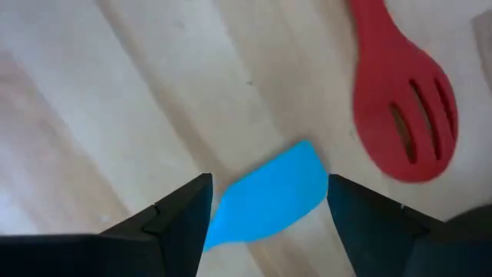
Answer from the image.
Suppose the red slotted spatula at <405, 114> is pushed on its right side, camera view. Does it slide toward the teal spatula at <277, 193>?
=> Yes
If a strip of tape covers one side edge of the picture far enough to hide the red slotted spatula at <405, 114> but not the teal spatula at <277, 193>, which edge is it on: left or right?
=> Right
